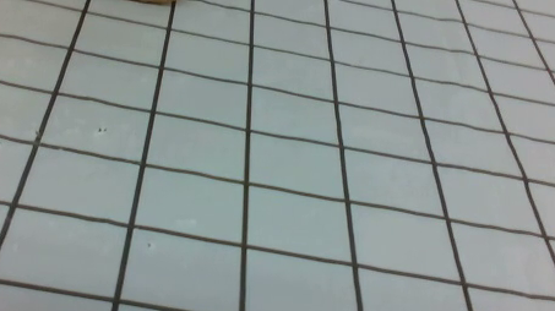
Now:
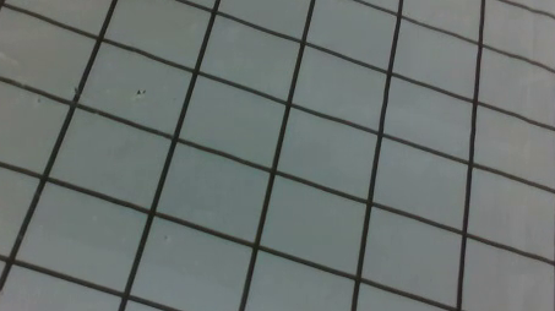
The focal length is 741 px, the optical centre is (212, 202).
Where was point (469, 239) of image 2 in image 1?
[453, 223]
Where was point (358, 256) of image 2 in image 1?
[349, 246]
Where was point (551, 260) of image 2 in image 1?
[538, 233]
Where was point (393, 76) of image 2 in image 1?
[340, 104]
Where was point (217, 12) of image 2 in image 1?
[164, 68]
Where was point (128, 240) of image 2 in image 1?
[110, 251]
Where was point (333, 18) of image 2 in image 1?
[273, 66]
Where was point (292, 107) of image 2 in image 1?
[251, 132]
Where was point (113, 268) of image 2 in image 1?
[98, 277]
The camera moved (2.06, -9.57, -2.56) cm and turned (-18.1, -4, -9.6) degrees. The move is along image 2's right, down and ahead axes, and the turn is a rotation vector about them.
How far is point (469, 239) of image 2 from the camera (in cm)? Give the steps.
In image 1: (453, 223)
Lens distortion: small
Without the rotation = (453, 223) rotated by (18.1, 4, 9.6) degrees = (534, 29)
Shift in y = 29 - 239 = -210 px
Pixels from centre = 29 - 202 = -173 px
Depth = (focal length * move down - pixels from centre * move ahead) / shift = (741 * (-9.57) - (-173) * (-2.56)) / (-210) = (-7091.37 - 442.88) / (-210) = -7534.25 / (-210) = 35.9 cm
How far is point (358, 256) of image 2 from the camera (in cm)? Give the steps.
In image 1: (349, 246)
Lens distortion: small
Without the rotation = (349, 246) rotated by (18.1, 4, 9.6) degrees = (418, 36)
Shift in y = 36 - 256 = -220 px
Pixels from centre = 36 - 202 = -166 px
Depth = (focal length * move down - pixels from centre * move ahead) / shift = (741 * (-9.57) - (-166) * (-2.56)) / (-220) = (-7091.37 - 424.96) / (-220) = -7516.33 / (-220) = 34.2 cm
